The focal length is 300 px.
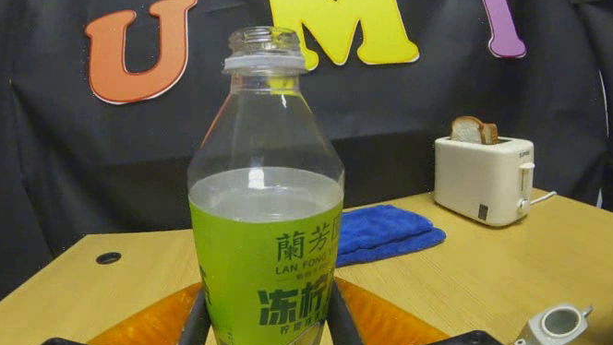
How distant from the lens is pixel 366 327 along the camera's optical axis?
9.5 cm

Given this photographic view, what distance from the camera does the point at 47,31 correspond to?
17.80 inches

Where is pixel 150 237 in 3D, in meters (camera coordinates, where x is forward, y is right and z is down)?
(0.547, -0.324, 0.161)

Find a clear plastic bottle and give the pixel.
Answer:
[265, 222]

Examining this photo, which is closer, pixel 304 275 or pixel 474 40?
pixel 304 275

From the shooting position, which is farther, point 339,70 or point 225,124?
point 339,70

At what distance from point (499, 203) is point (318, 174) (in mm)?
455

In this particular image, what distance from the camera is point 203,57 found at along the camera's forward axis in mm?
533

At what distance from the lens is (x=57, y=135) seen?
1.642 feet

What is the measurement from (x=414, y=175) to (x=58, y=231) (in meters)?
0.895

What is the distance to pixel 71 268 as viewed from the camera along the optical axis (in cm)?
38.9

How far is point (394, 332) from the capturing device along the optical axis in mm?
89

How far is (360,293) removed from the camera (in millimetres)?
122

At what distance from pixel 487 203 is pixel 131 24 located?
32.59 inches

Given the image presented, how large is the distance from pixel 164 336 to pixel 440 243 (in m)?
0.433

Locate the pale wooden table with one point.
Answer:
[504,278]

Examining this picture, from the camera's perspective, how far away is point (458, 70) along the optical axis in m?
0.579

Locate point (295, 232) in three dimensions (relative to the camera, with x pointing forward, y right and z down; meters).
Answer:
(0.090, -0.003, 0.021)

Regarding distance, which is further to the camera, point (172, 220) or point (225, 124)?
point (172, 220)
